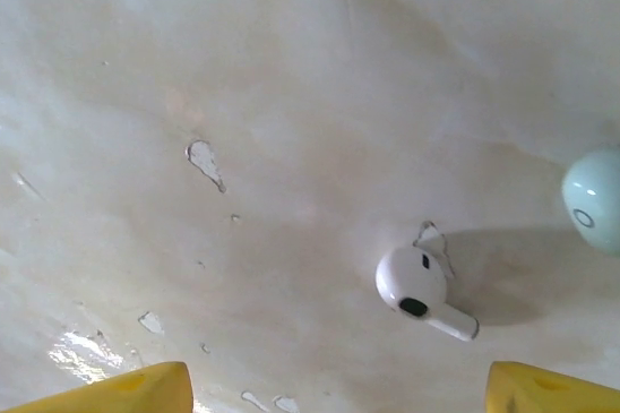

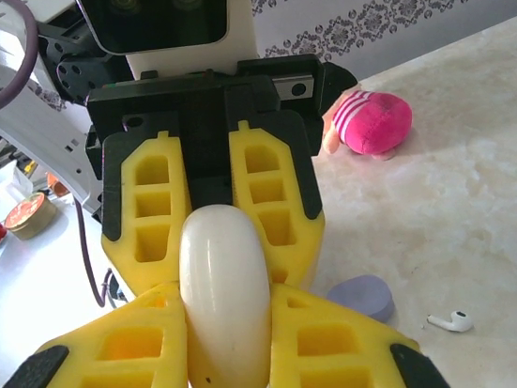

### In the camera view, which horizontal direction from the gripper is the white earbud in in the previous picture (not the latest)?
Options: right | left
right

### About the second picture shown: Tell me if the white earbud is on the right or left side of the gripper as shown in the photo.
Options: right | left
right

